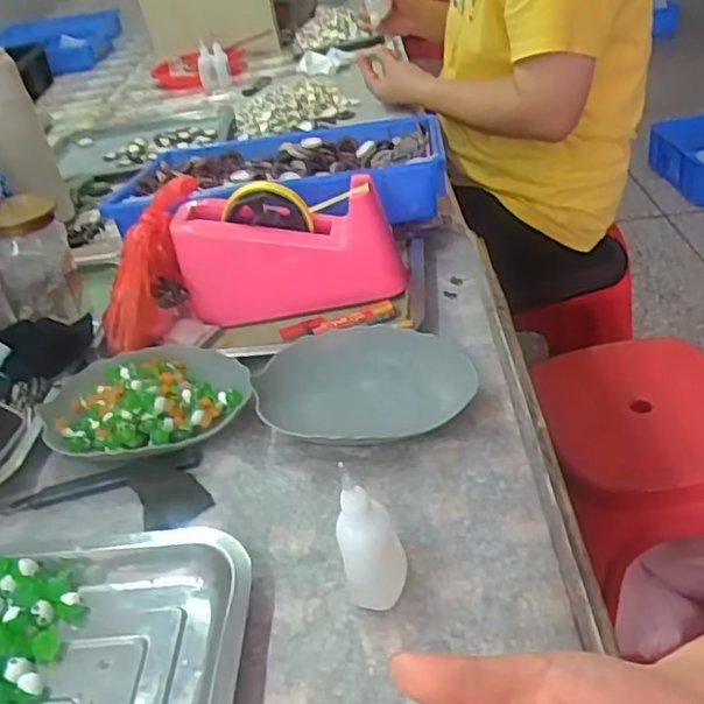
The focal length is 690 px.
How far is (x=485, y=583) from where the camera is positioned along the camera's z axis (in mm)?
402

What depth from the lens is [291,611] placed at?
16.08 inches

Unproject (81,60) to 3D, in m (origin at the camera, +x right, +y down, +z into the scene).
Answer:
(-0.638, -0.687, 1.632)

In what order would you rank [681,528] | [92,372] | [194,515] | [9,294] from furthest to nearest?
[681,528], [9,294], [92,372], [194,515]

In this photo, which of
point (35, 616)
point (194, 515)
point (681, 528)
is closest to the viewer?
point (35, 616)

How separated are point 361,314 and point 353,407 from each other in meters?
0.108

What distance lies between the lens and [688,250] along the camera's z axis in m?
1.837

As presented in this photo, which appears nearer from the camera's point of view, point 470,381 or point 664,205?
point 470,381

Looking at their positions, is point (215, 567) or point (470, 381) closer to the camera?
point (215, 567)

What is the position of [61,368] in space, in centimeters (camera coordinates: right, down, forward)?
(-25.6, 1.5, 61.1)

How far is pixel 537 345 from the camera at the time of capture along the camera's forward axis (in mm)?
1628

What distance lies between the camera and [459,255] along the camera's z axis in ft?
2.252

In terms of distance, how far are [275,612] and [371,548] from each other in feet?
0.256

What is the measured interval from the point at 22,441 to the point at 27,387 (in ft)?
0.231

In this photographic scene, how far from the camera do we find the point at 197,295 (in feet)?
2.105

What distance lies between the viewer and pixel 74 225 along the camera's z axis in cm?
88.0

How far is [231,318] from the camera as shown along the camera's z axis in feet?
2.126

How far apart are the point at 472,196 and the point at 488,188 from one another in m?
0.027

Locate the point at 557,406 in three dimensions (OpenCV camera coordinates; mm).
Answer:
(260, 68, 875)

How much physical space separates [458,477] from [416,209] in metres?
0.335

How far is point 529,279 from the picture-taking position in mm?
1111

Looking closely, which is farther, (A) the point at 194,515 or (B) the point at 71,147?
(B) the point at 71,147

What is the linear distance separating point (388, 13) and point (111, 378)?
2.578 ft
